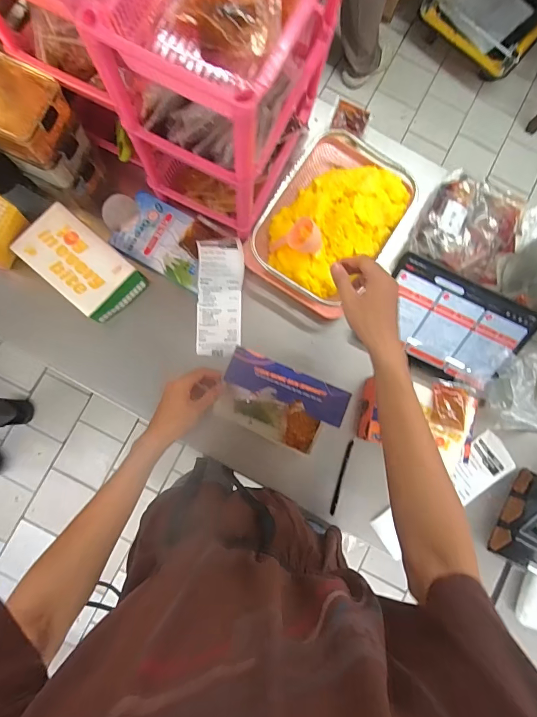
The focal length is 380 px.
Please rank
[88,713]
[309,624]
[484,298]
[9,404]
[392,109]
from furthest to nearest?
1. [392,109]
2. [9,404]
3. [484,298]
4. [309,624]
5. [88,713]

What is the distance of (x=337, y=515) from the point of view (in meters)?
0.660

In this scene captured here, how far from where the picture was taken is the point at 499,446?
2.254ft

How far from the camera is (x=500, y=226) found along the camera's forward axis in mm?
695

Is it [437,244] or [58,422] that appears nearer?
[437,244]

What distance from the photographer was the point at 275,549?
497mm

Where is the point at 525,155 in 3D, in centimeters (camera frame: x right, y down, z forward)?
(107.2, -84.8, 159.8)

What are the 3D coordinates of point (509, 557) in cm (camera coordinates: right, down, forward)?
(40.0, 32.9, 63.5)

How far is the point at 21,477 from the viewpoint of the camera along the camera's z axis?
1382 mm

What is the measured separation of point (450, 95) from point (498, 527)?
5.641 ft

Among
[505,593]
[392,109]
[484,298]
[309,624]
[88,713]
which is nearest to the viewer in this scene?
[88,713]

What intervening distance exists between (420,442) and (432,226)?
1.417 ft

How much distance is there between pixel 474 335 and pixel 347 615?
491 millimetres

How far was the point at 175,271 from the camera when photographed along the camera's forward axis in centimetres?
66.6

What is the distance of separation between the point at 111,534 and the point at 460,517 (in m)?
0.404

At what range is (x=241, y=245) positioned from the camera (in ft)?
2.194

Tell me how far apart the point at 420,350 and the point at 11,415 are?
4.507 ft

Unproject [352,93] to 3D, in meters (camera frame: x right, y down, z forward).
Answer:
(0.350, -1.096, 1.588)

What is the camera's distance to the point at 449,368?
0.671 metres

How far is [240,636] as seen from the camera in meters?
0.285

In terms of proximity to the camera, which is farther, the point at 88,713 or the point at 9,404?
the point at 9,404

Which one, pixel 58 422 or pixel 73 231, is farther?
pixel 58 422

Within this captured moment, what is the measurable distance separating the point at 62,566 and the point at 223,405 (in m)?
0.320
